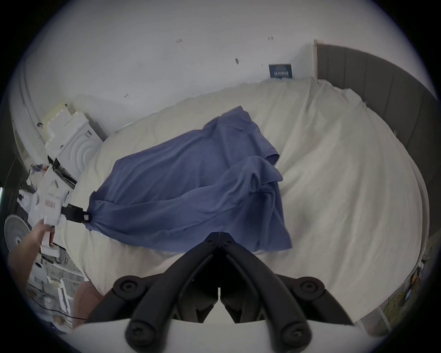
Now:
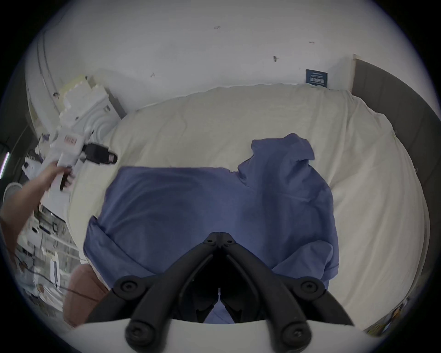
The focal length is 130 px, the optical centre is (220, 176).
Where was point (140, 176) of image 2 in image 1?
[120, 190]
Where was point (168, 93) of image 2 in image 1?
[143, 110]
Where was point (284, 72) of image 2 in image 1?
[247, 72]
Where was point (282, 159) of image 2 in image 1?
[234, 152]
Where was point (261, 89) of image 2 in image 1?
[225, 92]
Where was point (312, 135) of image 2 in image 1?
[267, 125]
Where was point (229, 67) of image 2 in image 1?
[195, 77]
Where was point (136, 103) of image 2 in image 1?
[115, 124]
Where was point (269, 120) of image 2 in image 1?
hidden
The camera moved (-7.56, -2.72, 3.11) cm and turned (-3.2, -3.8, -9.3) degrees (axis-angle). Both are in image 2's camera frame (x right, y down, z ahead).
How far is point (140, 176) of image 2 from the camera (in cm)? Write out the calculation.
Same point in image 1: (120, 190)
Lens distortion: too large to triangulate
Depth: about 35.6 cm
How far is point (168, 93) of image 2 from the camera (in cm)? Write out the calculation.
Same point in image 1: (143, 110)
Lens distortion: too large to triangulate
Depth: about 94.5 cm
